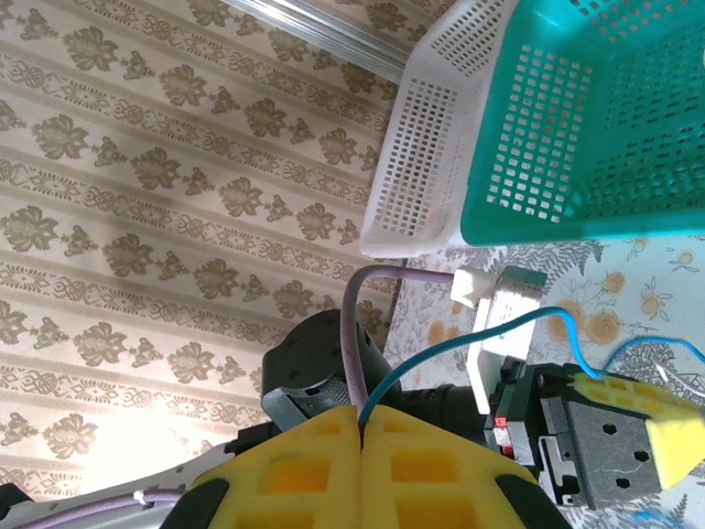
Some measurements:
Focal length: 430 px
- Check whether the distance from the camera to the surface at (89, 205) exceeds 320 millimetres. (yes/no)
= Yes.
- So how far is the surface at (270, 301) from the surface at (288, 325) (mm)? Roughly is fine. Digits only.
= 52
- Less than 1000 millimetres between the lens and the surface at (270, 301)? (yes/no)
= Yes.
- Is the surface at (334, 403) set back farther from the camera than the surface at (288, 325)? (yes/no)
= No.
- Estimate the distance from the camera to the surface at (466, 86). Answer in mm. Roughly is fine. Digits only.
= 684
